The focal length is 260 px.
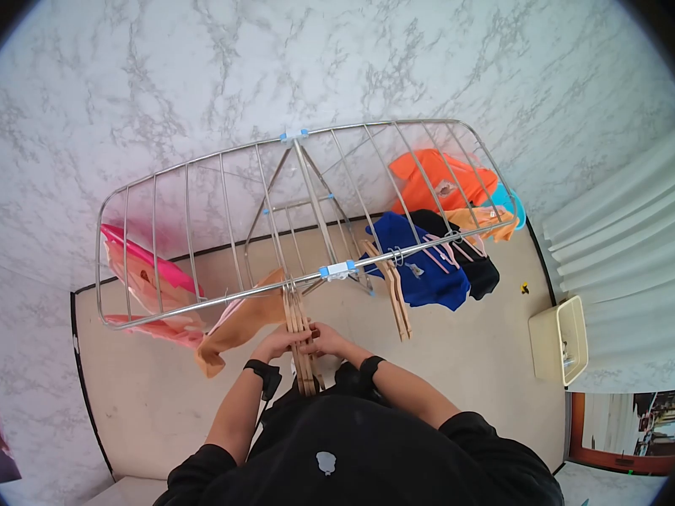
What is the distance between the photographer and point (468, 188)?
1.152 metres

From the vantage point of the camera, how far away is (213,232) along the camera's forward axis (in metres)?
1.227

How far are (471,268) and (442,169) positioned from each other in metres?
0.456

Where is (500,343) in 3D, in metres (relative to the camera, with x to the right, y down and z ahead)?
(1.258, 0.661, 1.614)

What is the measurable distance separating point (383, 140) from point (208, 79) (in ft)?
2.234

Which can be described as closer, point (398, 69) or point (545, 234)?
point (398, 69)

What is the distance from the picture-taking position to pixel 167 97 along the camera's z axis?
48.4 centimetres

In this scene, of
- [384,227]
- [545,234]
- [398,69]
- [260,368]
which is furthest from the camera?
[545,234]

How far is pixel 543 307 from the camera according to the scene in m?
1.747

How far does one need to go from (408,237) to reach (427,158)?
424 mm

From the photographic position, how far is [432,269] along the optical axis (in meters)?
0.930

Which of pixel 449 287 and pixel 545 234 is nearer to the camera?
pixel 449 287

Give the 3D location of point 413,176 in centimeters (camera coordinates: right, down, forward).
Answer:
(35.4, -36.1, 114.1)

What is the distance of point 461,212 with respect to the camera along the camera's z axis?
0.918 metres

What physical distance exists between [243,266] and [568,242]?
2378 millimetres

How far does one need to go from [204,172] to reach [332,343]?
74.2 cm

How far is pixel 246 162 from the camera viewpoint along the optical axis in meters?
0.860

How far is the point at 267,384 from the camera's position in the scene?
48.1 cm

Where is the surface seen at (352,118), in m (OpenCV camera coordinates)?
(0.054, -0.459, 0.799)

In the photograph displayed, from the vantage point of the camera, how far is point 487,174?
1.024m

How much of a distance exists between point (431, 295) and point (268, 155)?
840mm

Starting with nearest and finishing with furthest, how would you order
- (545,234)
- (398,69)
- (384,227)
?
(398,69)
(384,227)
(545,234)
